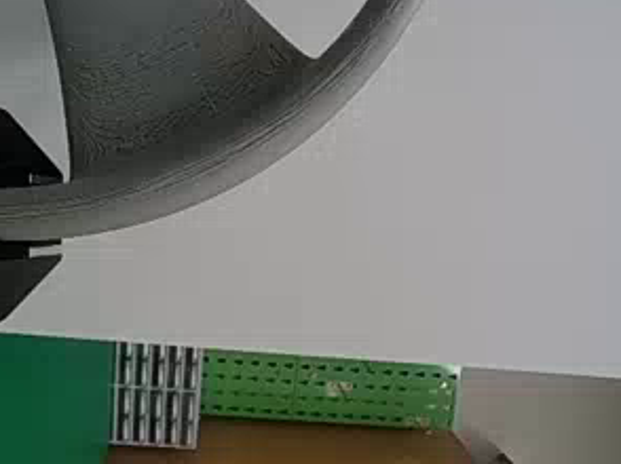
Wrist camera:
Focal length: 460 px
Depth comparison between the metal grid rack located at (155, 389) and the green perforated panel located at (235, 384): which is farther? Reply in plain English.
That's the green perforated panel.

